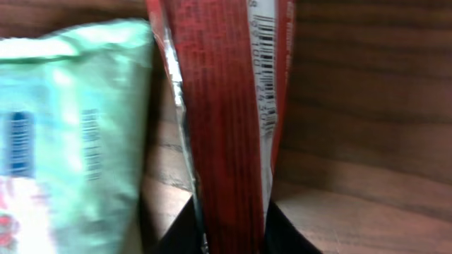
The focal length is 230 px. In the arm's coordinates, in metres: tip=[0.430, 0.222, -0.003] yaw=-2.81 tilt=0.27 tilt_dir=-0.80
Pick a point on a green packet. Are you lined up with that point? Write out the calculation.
Green packet: pixel (75, 71)
Going straight down, the gripper lands at: (224, 204)
Gap right in the picture ≈ -0.039 m
Gap up in the picture ≈ 0.055 m
Picture right, in the arm's axes = (cos(yaw), sin(yaw)) = (cos(-2.81), sin(-2.81)) = (-0.946, -0.326)
Picture up, in the arm's axes = (-sin(yaw), cos(yaw)) = (0.326, -0.946)
Move = gap right × picture right + gap up × picture up = -0.039 × (-0.946, -0.326) + 0.055 × (0.326, -0.946) = (0.055, -0.039) m
Goal = tip + move = (0.430, 0.222) + (0.055, -0.039) = (0.485, 0.183) m
Length of the move = √(0.055² + (-0.039)²) = 0.067 m
Lined up (within 0.02 m)? 0.067 ≥ 0.02, so no
